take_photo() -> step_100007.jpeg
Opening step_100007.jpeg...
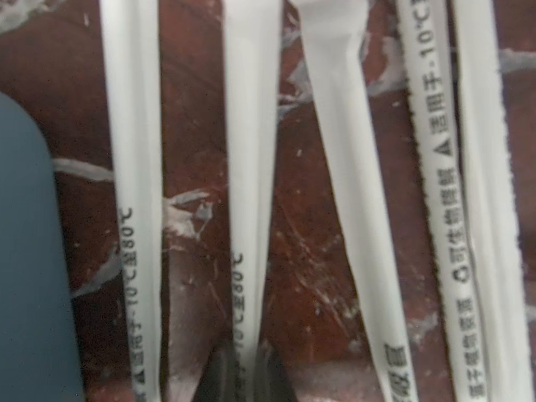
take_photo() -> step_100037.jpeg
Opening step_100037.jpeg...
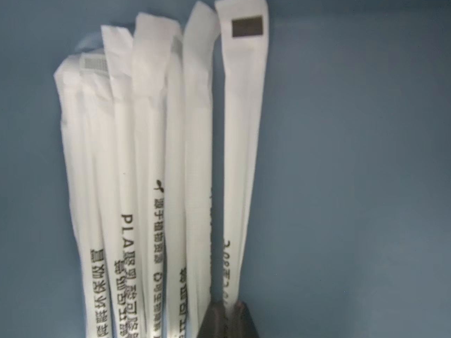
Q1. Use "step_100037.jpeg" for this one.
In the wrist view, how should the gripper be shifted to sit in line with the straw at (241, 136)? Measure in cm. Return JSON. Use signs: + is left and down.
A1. {"left_cm": -0.5, "down_cm": -6.4}

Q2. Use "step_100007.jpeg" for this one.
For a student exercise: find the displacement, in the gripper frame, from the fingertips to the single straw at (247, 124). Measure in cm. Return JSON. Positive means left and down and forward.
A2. {"left_cm": -0.1, "down_cm": -5.7, "forward_cm": 1.7}

